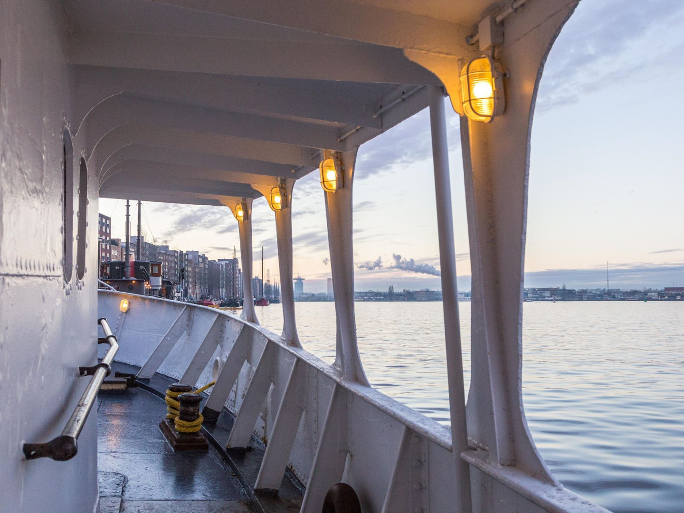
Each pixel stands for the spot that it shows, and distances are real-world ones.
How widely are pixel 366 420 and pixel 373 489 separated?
42 cm

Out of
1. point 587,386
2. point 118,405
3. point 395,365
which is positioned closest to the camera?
point 118,405

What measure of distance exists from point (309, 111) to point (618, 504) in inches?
230

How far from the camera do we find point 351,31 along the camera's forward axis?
105 inches

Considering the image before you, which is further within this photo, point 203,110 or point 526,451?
point 203,110

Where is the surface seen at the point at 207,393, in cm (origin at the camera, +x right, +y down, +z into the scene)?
(-180, 184, 796)

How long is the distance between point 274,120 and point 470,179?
97.0 inches

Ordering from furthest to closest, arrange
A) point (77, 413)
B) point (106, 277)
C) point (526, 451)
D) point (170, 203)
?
point (106, 277) > point (170, 203) > point (526, 451) > point (77, 413)

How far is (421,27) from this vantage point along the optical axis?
2708 mm

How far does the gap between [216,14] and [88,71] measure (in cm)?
107

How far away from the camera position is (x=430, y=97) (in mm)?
3173

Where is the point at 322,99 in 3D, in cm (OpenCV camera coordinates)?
(-13, -110, 414)

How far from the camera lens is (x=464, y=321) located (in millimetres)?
16641

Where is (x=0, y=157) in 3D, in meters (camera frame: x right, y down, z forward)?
(-0.79, -0.23, 1.37)

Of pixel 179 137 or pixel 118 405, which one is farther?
pixel 118 405

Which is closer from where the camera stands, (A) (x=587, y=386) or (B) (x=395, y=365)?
(A) (x=587, y=386)

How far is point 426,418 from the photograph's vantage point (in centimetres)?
327

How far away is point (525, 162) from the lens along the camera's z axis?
95.7 inches

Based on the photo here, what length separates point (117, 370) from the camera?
9582 mm

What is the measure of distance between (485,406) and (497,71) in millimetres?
1527

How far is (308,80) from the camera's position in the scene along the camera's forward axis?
154 inches

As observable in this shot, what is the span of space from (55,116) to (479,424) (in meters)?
2.30

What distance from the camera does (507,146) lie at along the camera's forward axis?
8.30 ft
